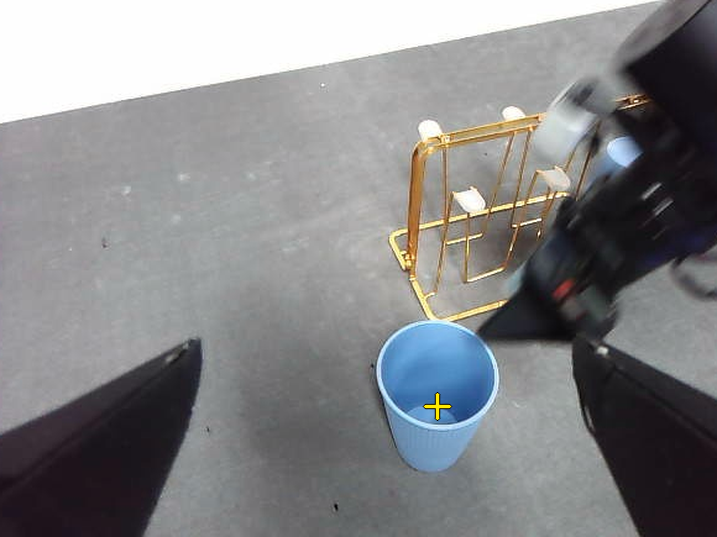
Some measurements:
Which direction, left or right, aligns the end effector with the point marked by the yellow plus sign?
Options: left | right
right

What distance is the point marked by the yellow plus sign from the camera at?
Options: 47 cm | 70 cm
47 cm

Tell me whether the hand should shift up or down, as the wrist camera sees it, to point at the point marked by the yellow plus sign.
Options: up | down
down

